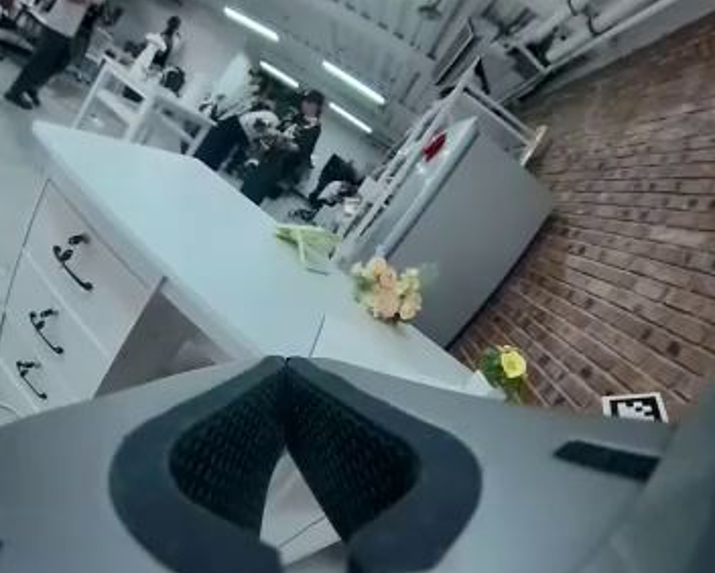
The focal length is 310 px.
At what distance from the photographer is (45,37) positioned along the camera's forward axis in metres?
1.081

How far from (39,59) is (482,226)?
133.30 inches

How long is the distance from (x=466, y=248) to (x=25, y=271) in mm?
1512

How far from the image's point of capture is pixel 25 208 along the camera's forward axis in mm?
903

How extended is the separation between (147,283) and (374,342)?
1.448 ft

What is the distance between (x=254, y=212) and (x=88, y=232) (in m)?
0.483

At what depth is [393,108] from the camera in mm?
4069

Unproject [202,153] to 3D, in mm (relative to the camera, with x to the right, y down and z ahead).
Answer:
(-1202, -1018, 2039)

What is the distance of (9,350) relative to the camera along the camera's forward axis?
1.544 feet

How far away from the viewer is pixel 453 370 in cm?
88.5

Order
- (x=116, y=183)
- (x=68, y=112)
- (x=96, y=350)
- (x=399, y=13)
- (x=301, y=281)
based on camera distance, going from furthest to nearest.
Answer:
(x=399, y=13) → (x=68, y=112) → (x=301, y=281) → (x=96, y=350) → (x=116, y=183)

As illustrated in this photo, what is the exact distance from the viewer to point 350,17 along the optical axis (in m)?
2.927

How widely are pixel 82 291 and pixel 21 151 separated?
1848mm

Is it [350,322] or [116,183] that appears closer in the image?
[116,183]

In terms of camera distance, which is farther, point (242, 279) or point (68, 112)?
point (68, 112)

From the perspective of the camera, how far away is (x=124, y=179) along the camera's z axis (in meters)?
0.404

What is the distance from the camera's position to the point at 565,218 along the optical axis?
1350mm

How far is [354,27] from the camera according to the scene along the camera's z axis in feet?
9.856

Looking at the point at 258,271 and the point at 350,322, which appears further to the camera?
the point at 350,322

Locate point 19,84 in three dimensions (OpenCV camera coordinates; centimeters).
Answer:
(-271.7, -150.0, 117.3)

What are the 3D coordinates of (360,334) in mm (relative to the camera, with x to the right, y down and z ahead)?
(7, 95, 632)

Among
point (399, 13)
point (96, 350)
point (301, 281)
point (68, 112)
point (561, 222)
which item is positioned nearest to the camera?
point (96, 350)

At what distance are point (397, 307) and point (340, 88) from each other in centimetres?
424.7
